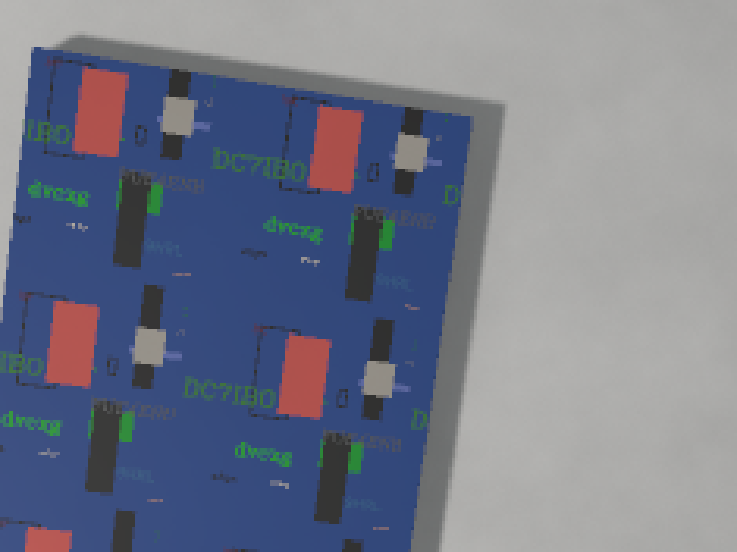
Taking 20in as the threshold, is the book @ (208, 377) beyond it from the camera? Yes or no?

No.

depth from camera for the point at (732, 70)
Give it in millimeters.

It's roughly 347mm from the lens.

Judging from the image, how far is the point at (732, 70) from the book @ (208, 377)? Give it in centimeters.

approx 22.5cm

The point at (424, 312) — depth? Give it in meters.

Close to 0.349m.

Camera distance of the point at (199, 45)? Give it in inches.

I'd say 14.4in.

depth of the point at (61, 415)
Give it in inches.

14.3in or so.

